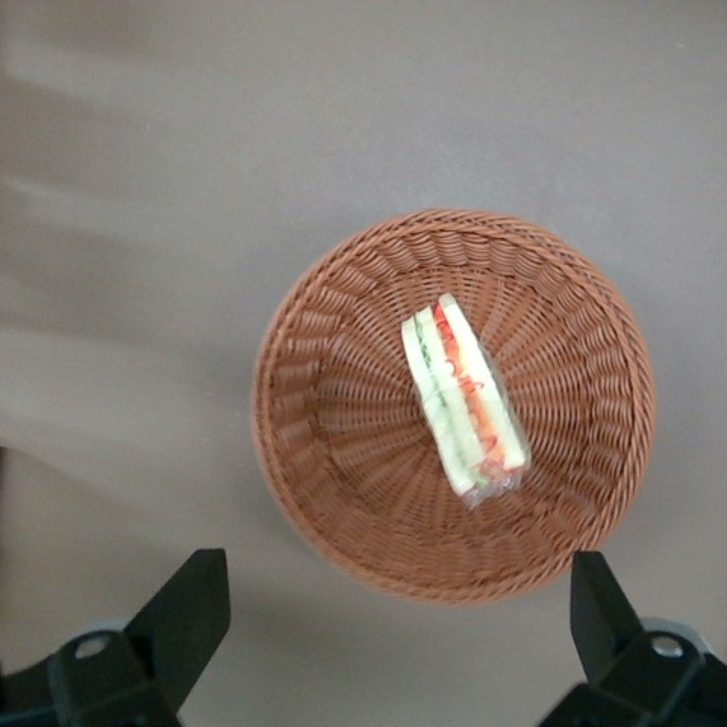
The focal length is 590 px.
the round reddish-brown wicker basket at pixel (324, 471) left-right offset from the gripper axis	left by 8 cm
TCP lateral offset to the pale triangular sandwich at pixel (461, 397)	right by 2 cm
viewer distance to the pale triangular sandwich at pixel (461, 397)	38 cm
approach-axis distance from the jaw tips to the round reddish-brown wicker basket at pixel (324, 471)	30 cm
